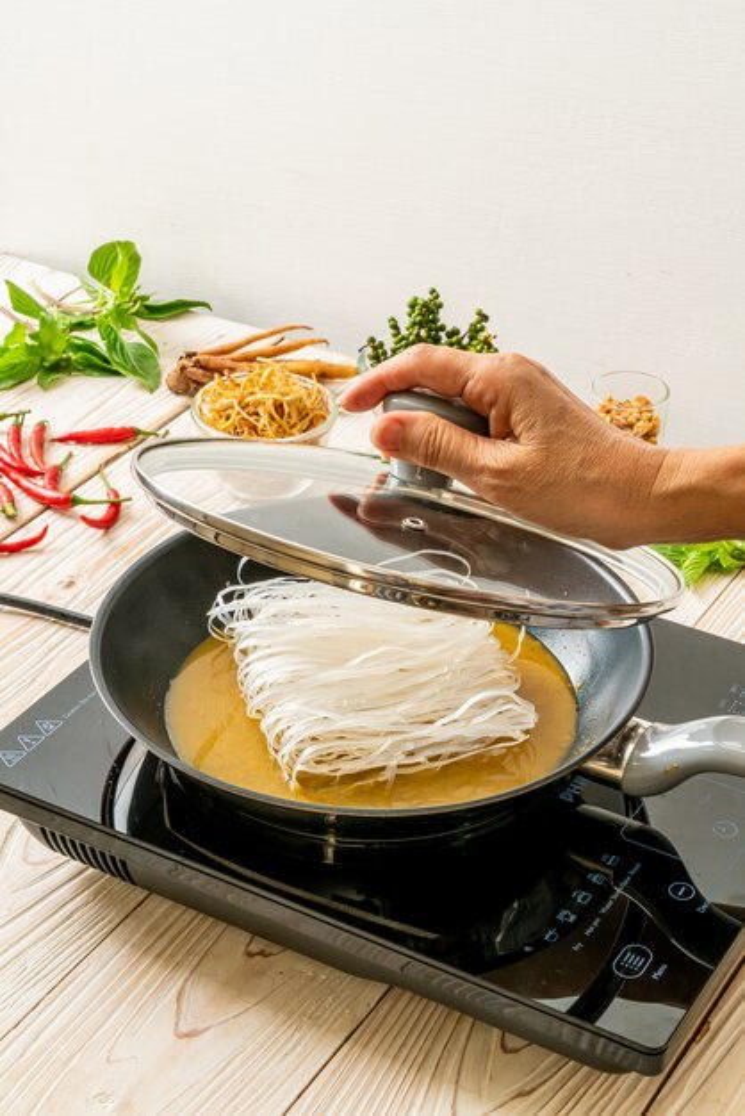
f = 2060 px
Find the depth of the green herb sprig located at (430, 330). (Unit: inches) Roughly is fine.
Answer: 56
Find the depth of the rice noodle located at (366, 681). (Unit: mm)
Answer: 1045
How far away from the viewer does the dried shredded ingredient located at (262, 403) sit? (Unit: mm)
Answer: 1422
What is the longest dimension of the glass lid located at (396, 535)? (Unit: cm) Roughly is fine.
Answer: 26
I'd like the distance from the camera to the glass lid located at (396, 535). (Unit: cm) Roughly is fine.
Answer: 99
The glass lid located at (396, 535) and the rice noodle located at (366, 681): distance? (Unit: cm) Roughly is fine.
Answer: 9
